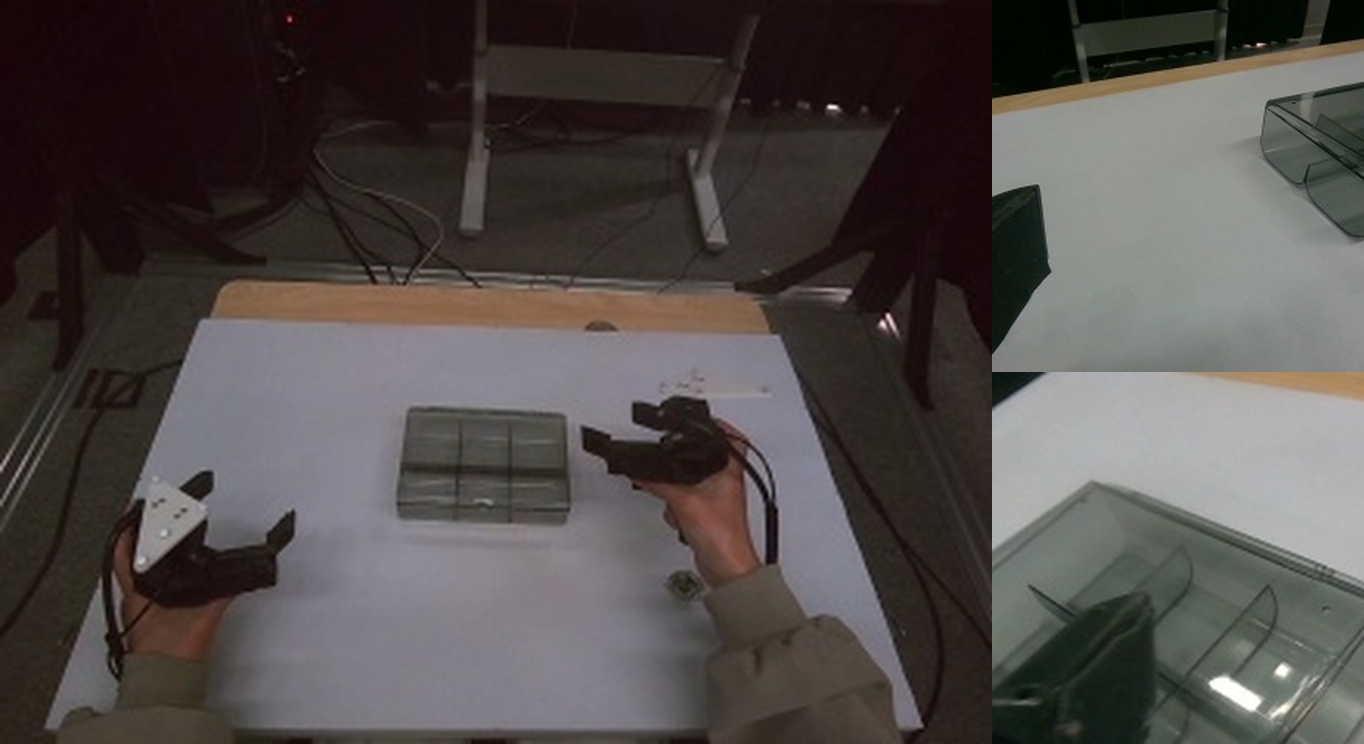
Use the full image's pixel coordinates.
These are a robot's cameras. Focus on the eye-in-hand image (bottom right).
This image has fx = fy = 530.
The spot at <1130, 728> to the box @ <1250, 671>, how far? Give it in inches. 6.2 in
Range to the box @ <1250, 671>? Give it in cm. 23.2 cm
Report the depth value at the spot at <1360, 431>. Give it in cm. 33.2 cm
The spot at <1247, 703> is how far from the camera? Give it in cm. 22.1 cm
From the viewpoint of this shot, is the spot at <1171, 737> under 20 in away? yes
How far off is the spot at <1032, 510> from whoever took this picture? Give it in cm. 40.3 cm
